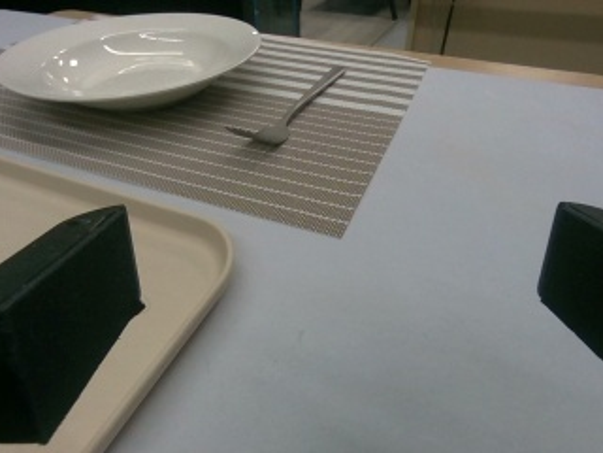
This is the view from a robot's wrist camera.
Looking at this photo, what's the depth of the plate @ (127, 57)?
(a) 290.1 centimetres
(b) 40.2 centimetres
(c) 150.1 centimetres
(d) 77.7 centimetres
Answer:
b
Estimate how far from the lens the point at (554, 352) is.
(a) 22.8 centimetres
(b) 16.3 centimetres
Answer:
b
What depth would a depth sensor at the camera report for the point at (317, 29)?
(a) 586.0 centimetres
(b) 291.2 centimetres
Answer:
b
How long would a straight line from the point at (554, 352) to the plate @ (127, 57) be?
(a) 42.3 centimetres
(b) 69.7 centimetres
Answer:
a
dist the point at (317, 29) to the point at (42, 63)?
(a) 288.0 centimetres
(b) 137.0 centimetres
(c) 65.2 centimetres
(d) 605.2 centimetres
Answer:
a
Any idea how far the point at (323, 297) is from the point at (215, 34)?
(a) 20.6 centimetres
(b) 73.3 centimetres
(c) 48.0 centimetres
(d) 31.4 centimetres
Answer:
d
